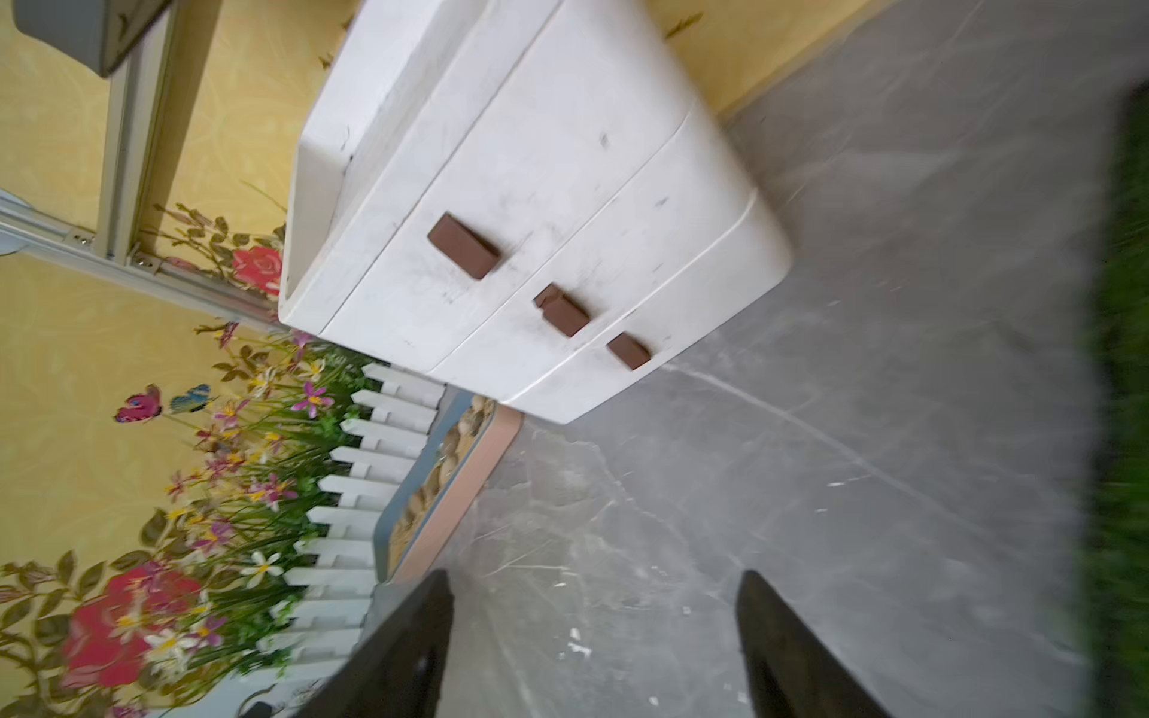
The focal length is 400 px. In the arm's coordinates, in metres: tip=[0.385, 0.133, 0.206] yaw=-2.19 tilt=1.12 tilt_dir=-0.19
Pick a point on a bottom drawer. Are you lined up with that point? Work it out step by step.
Bottom drawer: pixel (739, 267)
Spot straight below the gripper: (817, 594)
Offset right in the picture ≈ 0.007 m (measured parallel to the ground, though from here the point appears left of the landing spot)
Offset up in the picture ≈ 0.192 m
Picture right, in the arm's axes = (cos(yaw), sin(yaw)) = (cos(-2.19), sin(-2.19)) = (-0.580, -0.814)
Picture up, in the arm's axes = (-sin(yaw), cos(yaw)) = (0.814, -0.580)
Move = offset right * picture right + offset up * picture up = 0.007 * (-0.580, -0.814) + 0.192 * (0.814, -0.580) = (0.152, -0.117) m
New position = tip + move = (0.385, 0.133) + (0.152, -0.117) = (0.537, 0.016) m
Distance to move = sqrt(0.152^2 + (-0.117)^2) = 0.192 m
Lined up (within 0.02 m)? 0.192 >= 0.02, so no
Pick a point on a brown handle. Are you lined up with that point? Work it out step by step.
Brown handle: pixel (464, 248)
Spot straight below the gripper: (817, 594)
Offset right in the picture ≈ -0.084 m
Offset up in the picture ≈ 0.150 m
Picture right, in the arm's axes = (cos(yaw), sin(yaw)) = (cos(-2.19), sin(-2.19)) = (-0.580, -0.814)
Picture up, in the arm's axes = (-sin(yaw), cos(yaw)) = (0.814, -0.580)
Move = offset right * picture right + offset up * picture up = -0.084 * (-0.580, -0.814) + 0.150 * (0.814, -0.580) = (0.171, -0.019) m
New position = tip + move = (0.385, 0.133) + (0.171, -0.019) = (0.556, 0.114) m
Distance to move = sqrt(0.171^2 + (-0.019)^2) = 0.172 m
Lined up (within 0.02 m)? 0.172 >= 0.02, so no
